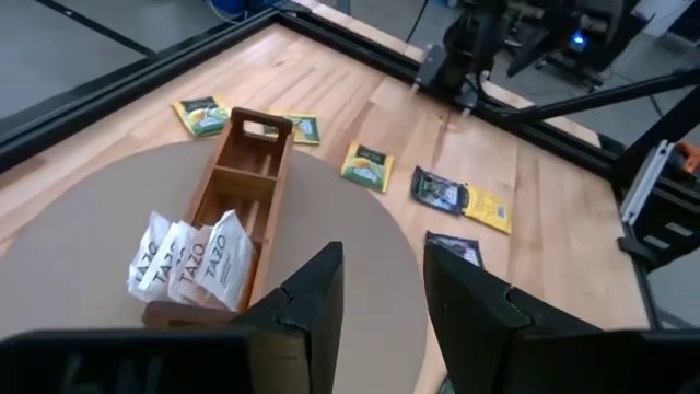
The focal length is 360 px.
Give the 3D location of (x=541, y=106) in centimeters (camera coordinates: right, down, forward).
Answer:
(34.3, -17.0, 63.8)

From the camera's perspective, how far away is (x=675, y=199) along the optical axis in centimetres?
65.2

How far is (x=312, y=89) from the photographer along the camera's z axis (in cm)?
58.2

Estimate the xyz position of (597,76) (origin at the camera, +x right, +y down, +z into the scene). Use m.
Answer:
(2.419, -1.227, 3.462)

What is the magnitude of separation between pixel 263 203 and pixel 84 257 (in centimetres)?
16.5

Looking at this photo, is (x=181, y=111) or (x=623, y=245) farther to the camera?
(x=623, y=245)

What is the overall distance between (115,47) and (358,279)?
6.977 feet

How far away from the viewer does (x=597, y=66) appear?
343.8 centimetres

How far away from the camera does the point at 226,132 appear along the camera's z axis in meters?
0.388

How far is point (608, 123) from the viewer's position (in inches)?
119.36

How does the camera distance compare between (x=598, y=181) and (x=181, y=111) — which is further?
(x=598, y=181)

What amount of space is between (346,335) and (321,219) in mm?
135

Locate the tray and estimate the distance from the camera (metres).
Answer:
(236,174), 0.358 metres

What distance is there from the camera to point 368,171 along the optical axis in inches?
19.00

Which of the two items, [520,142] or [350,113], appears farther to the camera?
[520,142]

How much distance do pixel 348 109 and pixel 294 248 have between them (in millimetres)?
286

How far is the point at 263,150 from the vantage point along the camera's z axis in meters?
0.430

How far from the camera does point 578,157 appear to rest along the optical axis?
66.6 cm
